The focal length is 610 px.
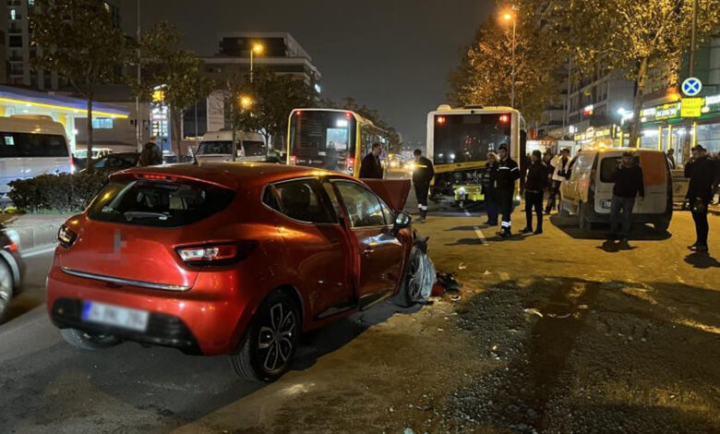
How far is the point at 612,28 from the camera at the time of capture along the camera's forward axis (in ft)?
67.3

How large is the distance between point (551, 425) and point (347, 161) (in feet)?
62.6

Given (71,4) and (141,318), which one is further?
(71,4)

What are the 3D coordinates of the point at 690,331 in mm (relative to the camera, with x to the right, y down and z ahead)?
(3190, 1099, 5926)

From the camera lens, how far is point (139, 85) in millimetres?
24141

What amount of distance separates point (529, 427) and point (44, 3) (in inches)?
632

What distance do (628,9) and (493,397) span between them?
19279 mm

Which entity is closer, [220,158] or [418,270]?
[418,270]

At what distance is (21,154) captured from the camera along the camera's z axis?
17062mm

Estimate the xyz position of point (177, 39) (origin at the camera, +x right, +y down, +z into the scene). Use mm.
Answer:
(-7085, -6905, 23891)

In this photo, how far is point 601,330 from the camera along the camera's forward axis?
233 inches

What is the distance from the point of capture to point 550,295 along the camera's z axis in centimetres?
728

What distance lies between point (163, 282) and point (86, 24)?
45.9 ft

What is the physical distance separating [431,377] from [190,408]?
1.78 meters

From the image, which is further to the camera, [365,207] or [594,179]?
[594,179]

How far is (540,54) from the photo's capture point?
4050 centimetres

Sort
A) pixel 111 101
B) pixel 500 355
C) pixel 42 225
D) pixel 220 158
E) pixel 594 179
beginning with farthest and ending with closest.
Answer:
pixel 111 101
pixel 220 158
pixel 594 179
pixel 42 225
pixel 500 355

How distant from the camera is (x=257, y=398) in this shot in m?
4.23

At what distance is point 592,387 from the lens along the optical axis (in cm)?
452

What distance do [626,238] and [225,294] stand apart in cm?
924

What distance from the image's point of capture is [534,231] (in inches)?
503

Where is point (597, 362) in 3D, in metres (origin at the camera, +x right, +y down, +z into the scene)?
(1.95, 1.19, 5.04)

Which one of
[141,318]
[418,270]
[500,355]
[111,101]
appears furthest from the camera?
[111,101]
